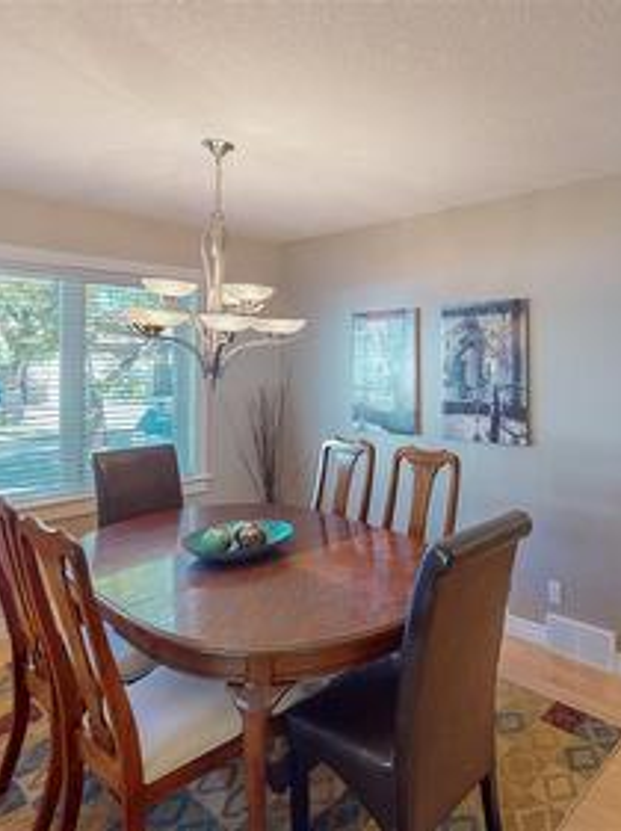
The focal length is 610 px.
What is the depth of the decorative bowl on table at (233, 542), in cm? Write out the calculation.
Edge pixels: (185, 547), (293, 536)
Actual size: about 38.6 cm
Size in pixels = sqrt((293 - 185)^2 + (547 - 536)^2) = 109 px
Depth = focal length * actual size / size in pixels = 610 * 38.6 / 109 = 216.0 cm
